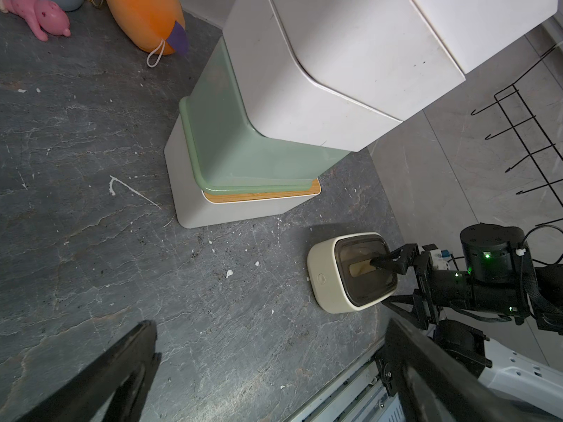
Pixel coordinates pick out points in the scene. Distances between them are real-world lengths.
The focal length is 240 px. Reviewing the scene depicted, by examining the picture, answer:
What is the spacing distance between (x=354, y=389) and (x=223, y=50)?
0.51 meters

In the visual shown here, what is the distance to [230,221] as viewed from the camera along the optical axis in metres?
0.36

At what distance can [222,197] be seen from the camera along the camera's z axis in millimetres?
265

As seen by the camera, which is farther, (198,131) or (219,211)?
(219,211)

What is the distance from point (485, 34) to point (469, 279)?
1.094ft

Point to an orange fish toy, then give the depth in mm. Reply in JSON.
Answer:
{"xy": [147, 21], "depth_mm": 318}

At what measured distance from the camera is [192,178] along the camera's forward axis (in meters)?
0.27

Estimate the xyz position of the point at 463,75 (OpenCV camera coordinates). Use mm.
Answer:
(161, -113, 213)

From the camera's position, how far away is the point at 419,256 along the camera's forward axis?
434 mm

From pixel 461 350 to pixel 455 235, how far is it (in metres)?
0.40

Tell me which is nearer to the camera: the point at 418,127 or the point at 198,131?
the point at 198,131

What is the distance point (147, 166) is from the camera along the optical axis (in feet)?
1.05

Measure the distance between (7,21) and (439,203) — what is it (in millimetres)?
971

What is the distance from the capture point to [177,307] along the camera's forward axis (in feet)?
0.94

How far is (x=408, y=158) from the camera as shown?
2.658 ft

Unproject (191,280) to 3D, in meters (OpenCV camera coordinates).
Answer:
(-0.118, 0.085, 0.308)

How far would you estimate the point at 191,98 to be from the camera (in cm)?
26.4
